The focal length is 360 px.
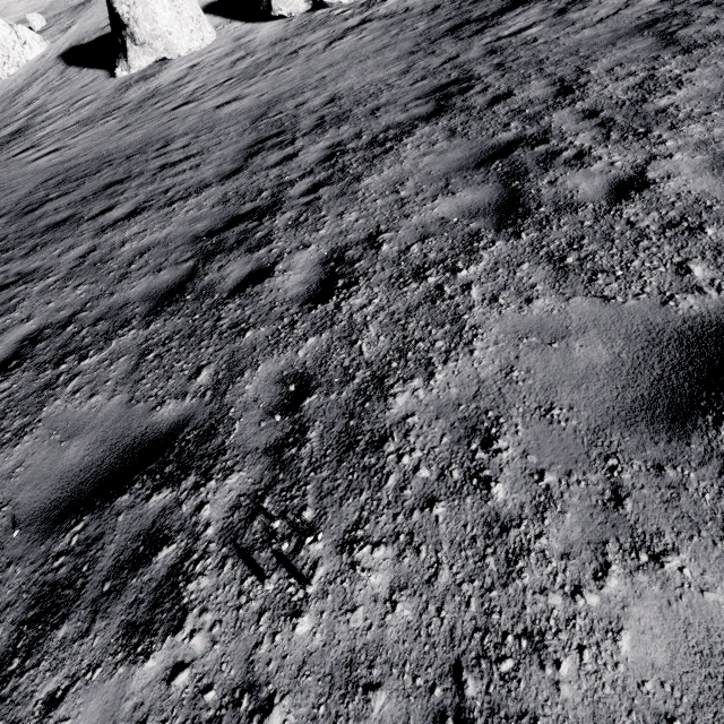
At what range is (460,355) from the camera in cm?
273

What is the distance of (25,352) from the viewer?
449 centimetres

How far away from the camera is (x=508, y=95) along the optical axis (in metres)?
6.56

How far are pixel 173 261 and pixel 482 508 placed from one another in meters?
5.17

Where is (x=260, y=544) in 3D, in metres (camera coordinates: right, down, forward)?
(-0.60, 1.08, 2.14)

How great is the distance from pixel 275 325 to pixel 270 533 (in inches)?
77.8

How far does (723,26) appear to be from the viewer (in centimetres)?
632

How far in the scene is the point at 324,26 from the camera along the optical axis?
54.3ft

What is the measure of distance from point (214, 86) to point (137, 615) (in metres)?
18.2

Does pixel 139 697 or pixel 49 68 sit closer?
pixel 139 697

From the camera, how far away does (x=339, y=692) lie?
1.62 metres

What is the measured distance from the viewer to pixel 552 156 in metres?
4.57

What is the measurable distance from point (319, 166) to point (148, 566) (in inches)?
247

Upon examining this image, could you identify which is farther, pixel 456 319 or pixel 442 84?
pixel 442 84

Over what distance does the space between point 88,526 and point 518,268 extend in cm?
393

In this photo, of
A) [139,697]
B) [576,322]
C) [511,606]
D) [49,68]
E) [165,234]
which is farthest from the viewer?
[49,68]

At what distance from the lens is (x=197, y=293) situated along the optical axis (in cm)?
438

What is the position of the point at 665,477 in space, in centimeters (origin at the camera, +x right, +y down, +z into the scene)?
(157, 60, 188)

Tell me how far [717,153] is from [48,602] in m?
6.87

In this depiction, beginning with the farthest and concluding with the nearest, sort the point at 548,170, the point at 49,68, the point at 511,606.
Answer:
the point at 49,68, the point at 548,170, the point at 511,606

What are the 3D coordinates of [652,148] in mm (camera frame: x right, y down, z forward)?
(3303, -2428, 4121)

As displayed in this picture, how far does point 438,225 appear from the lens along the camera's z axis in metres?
4.09

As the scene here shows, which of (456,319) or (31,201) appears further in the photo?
(31,201)
